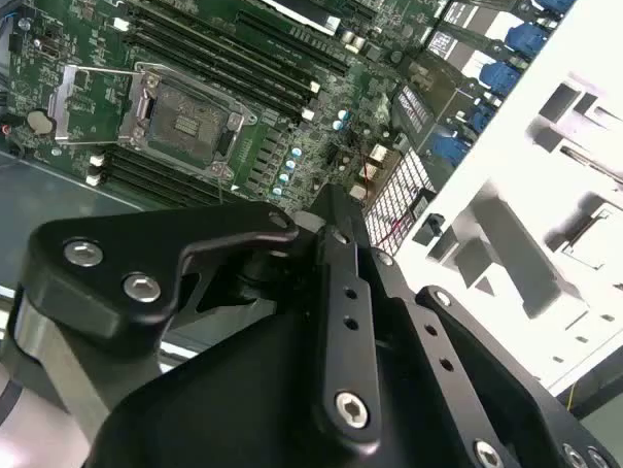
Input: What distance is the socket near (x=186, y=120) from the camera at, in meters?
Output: 0.34 metres or so.
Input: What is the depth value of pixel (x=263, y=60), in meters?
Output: About 0.31 metres.
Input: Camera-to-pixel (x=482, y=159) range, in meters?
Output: 0.19 metres, roughly.
